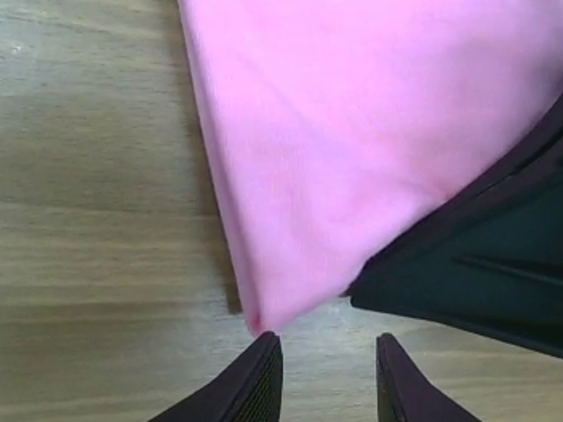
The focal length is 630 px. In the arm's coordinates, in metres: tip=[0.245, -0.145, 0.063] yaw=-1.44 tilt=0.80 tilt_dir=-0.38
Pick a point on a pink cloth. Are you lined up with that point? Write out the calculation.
Pink cloth: pixel (384, 29)
Spot straight below the gripper: (274, 304)
Offset right in the image ≈ 0.044 m
Offset up in the image ≈ 0.080 m
Image right, in the arm's axes = (cos(yaw), sin(yaw)) = (cos(-1.44), sin(-1.44)) = (0.130, -0.991)
Image up, in the arm's axes = (-sin(yaw), cos(yaw)) = (0.991, 0.130)
Move = offset right × image right + offset up × image up = 0.044 × (0.130, -0.991) + 0.080 × (0.991, 0.130) = (0.085, -0.033) m
Target = tip + move = (0.245, -0.145) + (0.085, -0.033) = (0.330, -0.178) m
Distance to move = √(0.085² + (-0.033)²) = 0.091 m
Lined up (within 0.02 m)? 0.091 ≥ 0.02, so no
